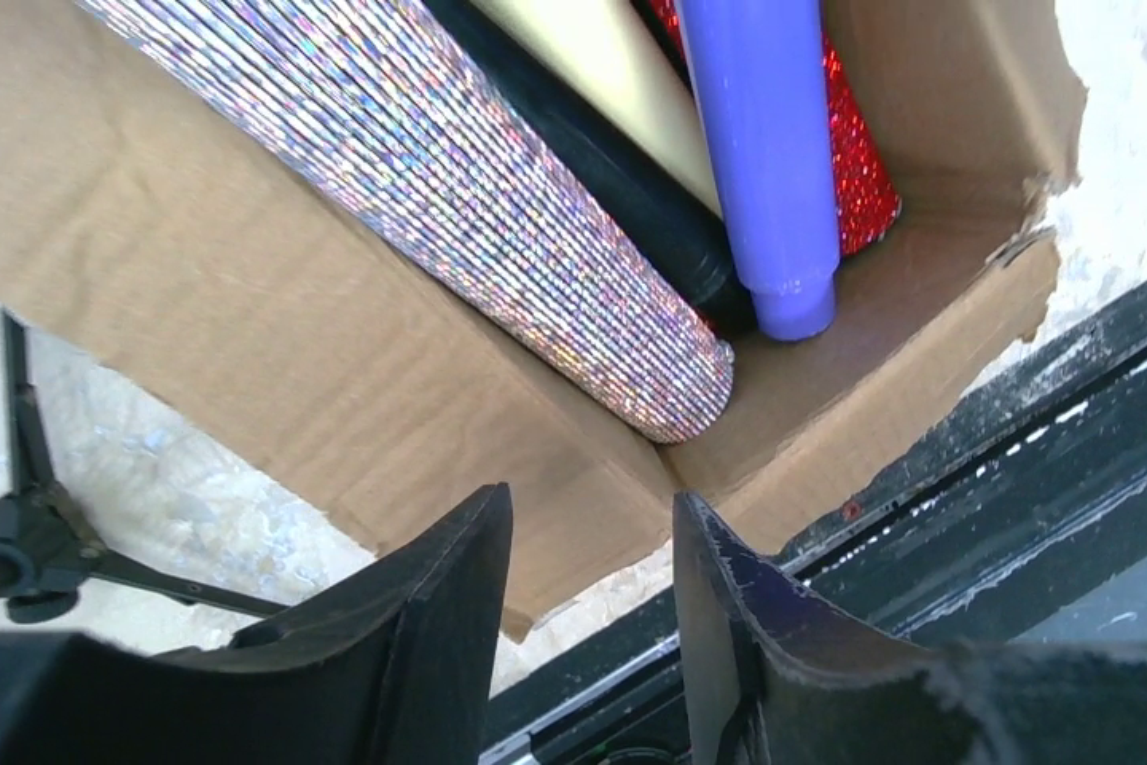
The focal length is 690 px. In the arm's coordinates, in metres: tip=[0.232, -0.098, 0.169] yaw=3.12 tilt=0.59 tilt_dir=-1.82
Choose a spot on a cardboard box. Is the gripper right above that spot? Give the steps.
Cardboard box: at (131, 223)
Where the gripper would land: (578, 452)
Error right in the image: about -0.093 m
Error up in the image: about 0.056 m
Image right, in the arm's axes = (cos(yaw), sin(yaw)) = (cos(3.12), sin(3.12)) = (-1.000, 0.022)
Image up, in the arm's axes = (-sin(yaw), cos(yaw)) = (-0.022, -1.000)
Move = error right * image right + error up * image up = -0.093 * (-1.000, 0.022) + 0.056 * (-0.022, -1.000) = (0.092, -0.058) m
New position = tip + move = (0.232, -0.098) + (0.092, -0.058) = (0.324, -0.156) m
Distance to move = sqrt(0.092^2 + (-0.058)^2) = 0.109 m
Lined up (within 0.02 m)? 0.109 >= 0.02, so no
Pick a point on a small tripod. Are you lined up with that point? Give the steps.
Small tripod: at (42, 550)
Where the gripper would land: (578, 452)
Error right in the image: about -0.190 m
Error up in the image: about -0.064 m
Image right, in the arm's axes = (cos(yaw), sin(yaw)) = (cos(3.12), sin(3.12)) = (-1.000, 0.022)
Image up, in the arm's axes = (-sin(yaw), cos(yaw)) = (-0.022, -1.000)
Move = error right * image right + error up * image up = -0.190 * (-1.000, 0.022) + (-0.064) * (-0.022, -1.000) = (0.191, 0.060) m
New position = tip + move = (0.232, -0.098) + (0.191, 0.060) = (0.423, -0.038) m
Distance to move = sqrt(0.191^2 + 0.060^2) = 0.200 m
Lined up (within 0.02 m)? 0.200 >= 0.02, so no
